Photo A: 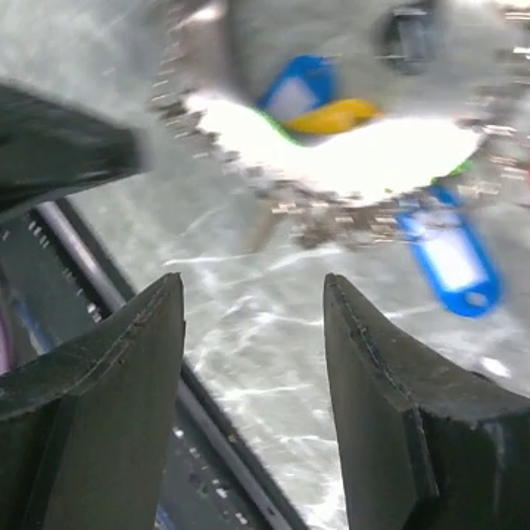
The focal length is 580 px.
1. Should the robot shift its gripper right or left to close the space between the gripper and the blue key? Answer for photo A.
right
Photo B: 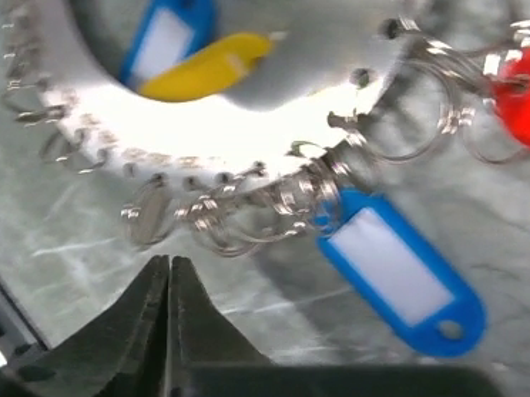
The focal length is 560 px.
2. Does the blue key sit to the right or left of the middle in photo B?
right
